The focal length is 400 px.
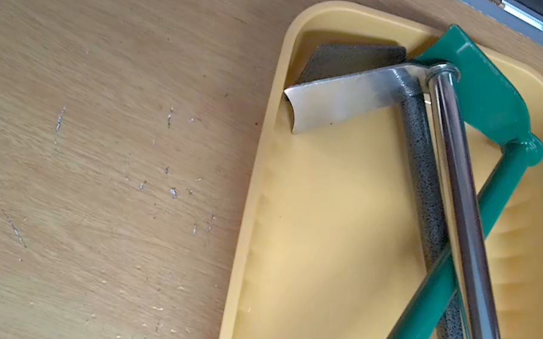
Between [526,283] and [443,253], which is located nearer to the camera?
[443,253]

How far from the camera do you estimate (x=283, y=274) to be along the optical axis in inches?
12.57

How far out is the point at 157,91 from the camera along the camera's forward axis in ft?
1.16

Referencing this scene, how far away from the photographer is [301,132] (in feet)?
1.17

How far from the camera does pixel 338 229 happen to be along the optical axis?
0.34 m

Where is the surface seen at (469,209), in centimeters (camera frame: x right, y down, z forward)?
(13.7, 2.7, 27.2)

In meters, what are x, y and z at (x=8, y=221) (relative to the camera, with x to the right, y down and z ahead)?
(-0.195, 0.038, 0.302)

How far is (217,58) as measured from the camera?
14.65 inches

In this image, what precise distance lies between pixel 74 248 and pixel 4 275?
0.05 meters

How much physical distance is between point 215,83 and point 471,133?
253mm

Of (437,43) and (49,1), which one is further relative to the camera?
(49,1)

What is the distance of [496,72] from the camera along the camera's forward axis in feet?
1.02

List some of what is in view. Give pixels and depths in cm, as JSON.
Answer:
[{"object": "shiny chrome shaft", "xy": [467, 242], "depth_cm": 26.3}, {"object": "glossy green hoe", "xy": [437, 302], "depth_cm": 26.2}, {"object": "speckled grey shaft", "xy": [422, 168], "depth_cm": 31.9}, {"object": "storage box", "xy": [318, 248], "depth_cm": 33.0}, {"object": "bright steel blade", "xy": [345, 99], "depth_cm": 32.9}]

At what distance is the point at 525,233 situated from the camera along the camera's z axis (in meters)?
0.33

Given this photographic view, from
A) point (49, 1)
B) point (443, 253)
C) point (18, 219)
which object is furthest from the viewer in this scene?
point (49, 1)

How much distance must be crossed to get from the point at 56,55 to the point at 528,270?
16.59 inches

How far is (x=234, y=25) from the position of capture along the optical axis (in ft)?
1.27
